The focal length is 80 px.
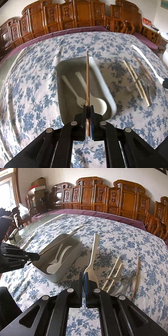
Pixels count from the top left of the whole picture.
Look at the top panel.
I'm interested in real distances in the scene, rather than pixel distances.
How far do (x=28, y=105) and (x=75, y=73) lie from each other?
20.6 centimetres

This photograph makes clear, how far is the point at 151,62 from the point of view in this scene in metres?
0.337

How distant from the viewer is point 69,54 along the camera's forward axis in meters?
0.355

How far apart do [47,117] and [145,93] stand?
33.5cm

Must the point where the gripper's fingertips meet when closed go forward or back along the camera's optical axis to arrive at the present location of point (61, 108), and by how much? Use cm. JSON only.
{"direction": "forward", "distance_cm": 4.8}

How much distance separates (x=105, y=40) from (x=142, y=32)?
4.336ft

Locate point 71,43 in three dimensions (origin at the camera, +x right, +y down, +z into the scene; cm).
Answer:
(-7.8, -24.3, 42.8)

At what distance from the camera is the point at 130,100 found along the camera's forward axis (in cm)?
21.6

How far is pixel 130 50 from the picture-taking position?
388 millimetres

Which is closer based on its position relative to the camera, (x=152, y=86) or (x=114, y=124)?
(x=114, y=124)

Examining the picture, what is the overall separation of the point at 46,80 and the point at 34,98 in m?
0.081

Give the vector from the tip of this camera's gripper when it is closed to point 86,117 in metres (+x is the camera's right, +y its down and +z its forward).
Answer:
(-0.005, -0.002, -0.040)

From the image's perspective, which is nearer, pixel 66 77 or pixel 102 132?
pixel 102 132

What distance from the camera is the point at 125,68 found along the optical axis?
0.297m

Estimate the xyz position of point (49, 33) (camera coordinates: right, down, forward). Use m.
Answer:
(-0.537, -0.776, 0.947)

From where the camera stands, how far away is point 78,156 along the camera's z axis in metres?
0.135

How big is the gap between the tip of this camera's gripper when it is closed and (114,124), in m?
0.112

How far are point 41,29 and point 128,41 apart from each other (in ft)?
3.862

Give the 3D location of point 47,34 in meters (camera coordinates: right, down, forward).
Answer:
(-0.522, -0.702, 0.888)

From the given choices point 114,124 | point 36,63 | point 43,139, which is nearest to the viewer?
point 43,139

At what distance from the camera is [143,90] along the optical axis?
0.741 ft

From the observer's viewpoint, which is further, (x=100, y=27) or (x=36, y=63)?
(x=100, y=27)

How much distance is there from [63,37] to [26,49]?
12.14 inches

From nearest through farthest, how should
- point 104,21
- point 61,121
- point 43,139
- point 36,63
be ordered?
point 43,139 → point 61,121 → point 36,63 → point 104,21

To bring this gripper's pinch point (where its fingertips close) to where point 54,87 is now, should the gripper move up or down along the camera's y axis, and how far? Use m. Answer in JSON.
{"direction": "up", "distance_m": 0.032}

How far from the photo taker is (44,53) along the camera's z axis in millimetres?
383

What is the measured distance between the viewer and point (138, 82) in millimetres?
255
